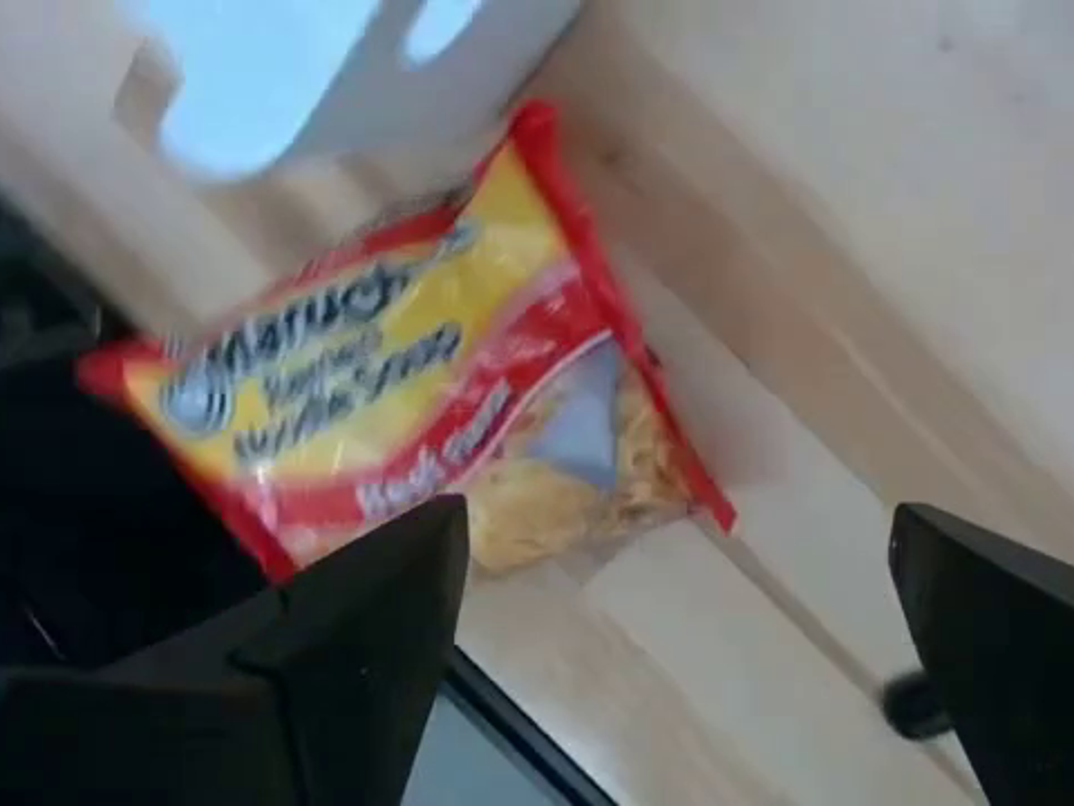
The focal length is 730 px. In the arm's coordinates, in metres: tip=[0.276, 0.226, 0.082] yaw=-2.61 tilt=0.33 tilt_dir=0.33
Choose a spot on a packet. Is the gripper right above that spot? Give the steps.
Packet: at (426, 370)
Where the gripper would land: (765, 378)
Offset right in the picture ≈ -0.076 m
Offset up in the picture ≈ 0.005 m
Picture right, in the arm's axes = (cos(yaw), sin(yaw)) = (cos(-2.61), sin(-2.61)) = (-0.862, -0.507)
Picture up, in the arm's axes = (-sin(yaw), cos(yaw)) = (0.507, -0.862)
Move = offset right × picture right + offset up × picture up = -0.076 × (-0.862, -0.507) + 0.005 × (0.507, -0.862) = (0.068, 0.034) m
Target = tip + move = (0.276, 0.226) + (0.068, 0.034) = (0.344, 0.260) m
Distance to move = √(0.068² + 0.034²) = 0.076 m
Lined up (within 0.02 m)? 0.076 ≥ 0.02, so no
